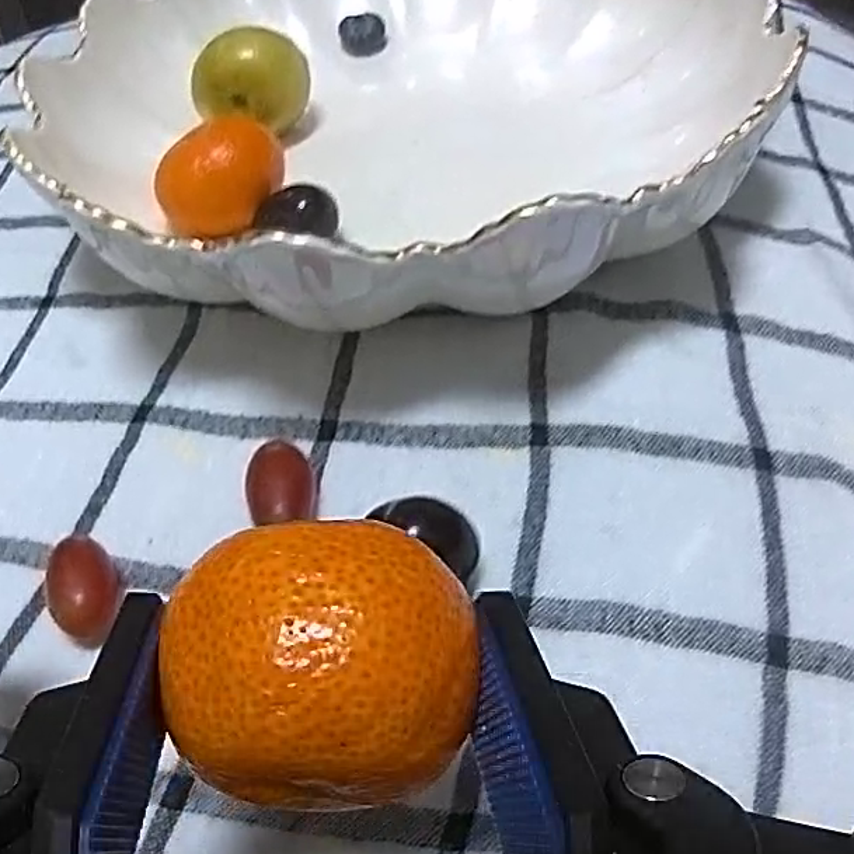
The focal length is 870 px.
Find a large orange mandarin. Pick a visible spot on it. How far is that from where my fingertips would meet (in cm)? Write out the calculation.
Where the fingertips would meet: at (323, 619), depth ≈ 12.9 cm
Large orange mandarin: at (316, 652), depth ≈ 9.7 cm
Forward = object depth − fingertip depth = 9.7 − 12.9 = -3.2 cm
Right of the fingertips ≈ -0.1 cm
Down from the fingertips ≈ -0.5 cm
Distance = √(forward² + right² + down²) = √((-3.2)² + (-0.1)² + (-0.5)²) = 3.2 cm
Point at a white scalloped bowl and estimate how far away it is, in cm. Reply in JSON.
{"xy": [572, 89], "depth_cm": 33.8}
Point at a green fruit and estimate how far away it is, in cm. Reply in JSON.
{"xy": [246, 70], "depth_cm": 31.9}
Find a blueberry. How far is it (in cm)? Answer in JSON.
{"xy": [292, 209], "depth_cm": 27.2}
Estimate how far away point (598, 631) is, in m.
0.184
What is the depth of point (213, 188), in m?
0.282
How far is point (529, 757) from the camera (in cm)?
8.3
